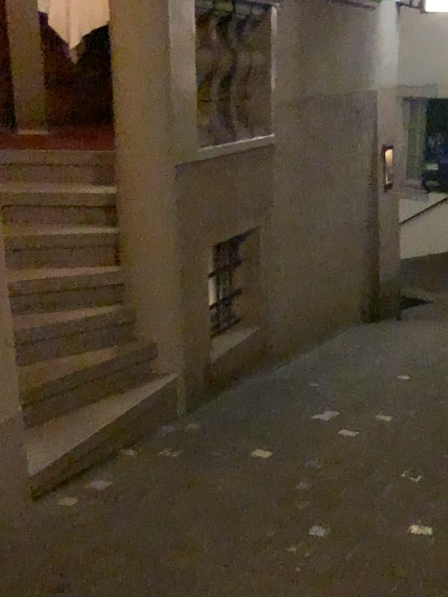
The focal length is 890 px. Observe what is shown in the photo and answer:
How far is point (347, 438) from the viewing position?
4702 millimetres

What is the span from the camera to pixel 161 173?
469cm

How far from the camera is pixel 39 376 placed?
14.2 ft

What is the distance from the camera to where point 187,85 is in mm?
4705

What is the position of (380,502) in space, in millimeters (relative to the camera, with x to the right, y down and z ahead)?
(696, 904, 3861)

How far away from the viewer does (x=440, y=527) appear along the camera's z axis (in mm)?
3614

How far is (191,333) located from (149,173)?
890mm

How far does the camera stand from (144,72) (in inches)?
182

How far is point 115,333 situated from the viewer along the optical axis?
4809mm

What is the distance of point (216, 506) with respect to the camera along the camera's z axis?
3.73m

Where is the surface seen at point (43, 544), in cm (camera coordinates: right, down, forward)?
(-66, 91, 326)

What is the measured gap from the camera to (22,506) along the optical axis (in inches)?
141

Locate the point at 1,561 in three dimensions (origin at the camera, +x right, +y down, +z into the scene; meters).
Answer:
(-0.78, 0.92, 3.09)
